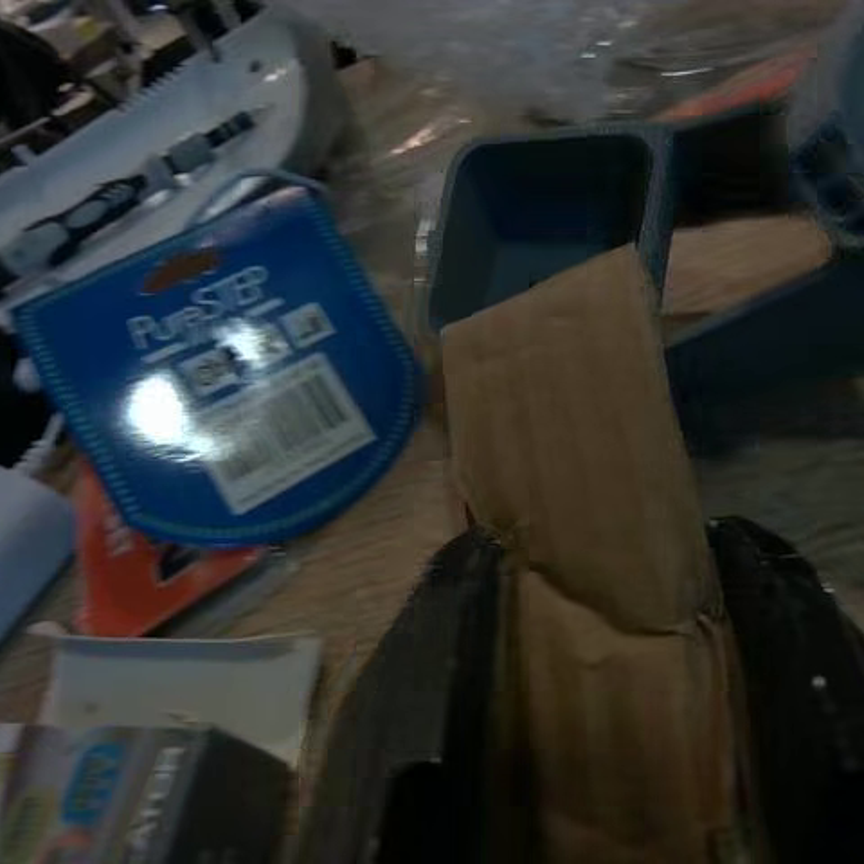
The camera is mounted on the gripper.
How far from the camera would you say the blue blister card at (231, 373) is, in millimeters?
About 176 millimeters.
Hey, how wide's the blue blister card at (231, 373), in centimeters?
The blue blister card at (231, 373): about 7.9 centimeters.
